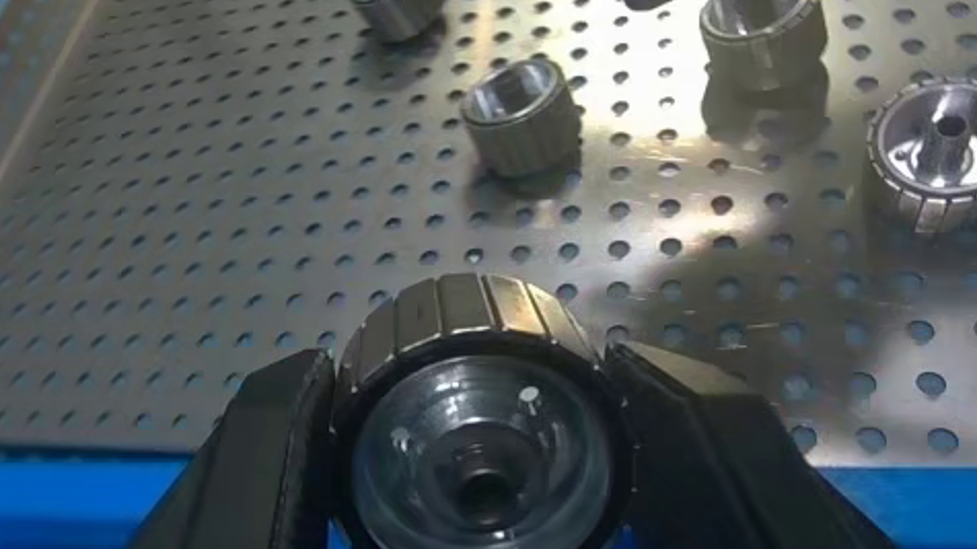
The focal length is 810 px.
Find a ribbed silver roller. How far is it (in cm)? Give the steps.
Location: (949, 138)
Edges: (950, 79), (950, 229)
Size in pixels = 229 − 79 = 150 px
Physical size ≈ 4.0 cm
Depth = focal length × physical size / size in pixels = 810 × 4.0 / 150 = 21.6 cm
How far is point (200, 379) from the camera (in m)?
0.26
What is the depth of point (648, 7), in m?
0.12
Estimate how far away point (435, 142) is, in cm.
28.7
